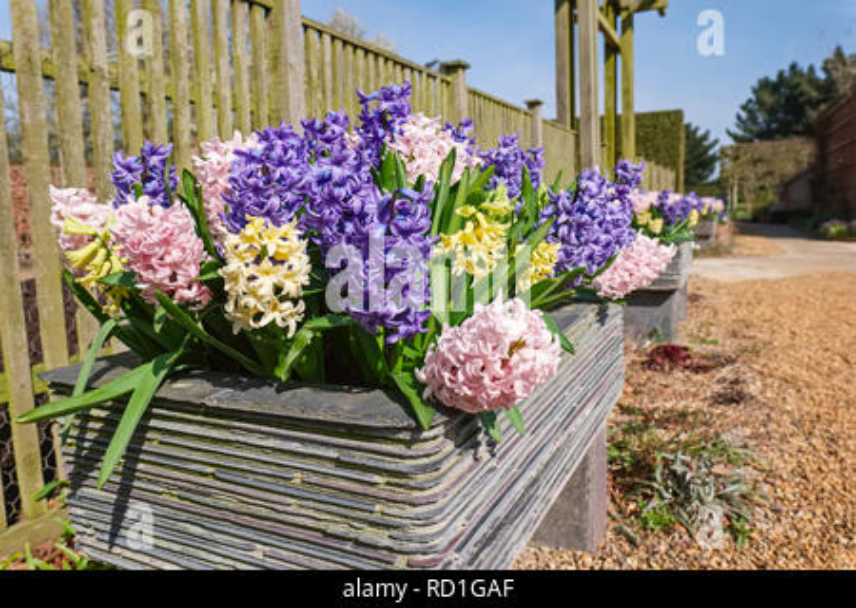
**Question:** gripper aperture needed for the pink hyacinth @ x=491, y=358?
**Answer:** Probably around 9.1 centimetres.

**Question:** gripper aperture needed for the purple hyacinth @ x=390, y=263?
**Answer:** Probably around 9.1 centimetres.

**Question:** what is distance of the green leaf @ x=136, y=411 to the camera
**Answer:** 92.4 centimetres or so.

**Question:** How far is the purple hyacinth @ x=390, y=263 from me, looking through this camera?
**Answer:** It's 83.2 centimetres away.

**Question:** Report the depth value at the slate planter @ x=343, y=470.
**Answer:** Roughly 87.5 centimetres.

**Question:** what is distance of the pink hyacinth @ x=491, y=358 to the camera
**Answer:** 84.5 centimetres, roughly.

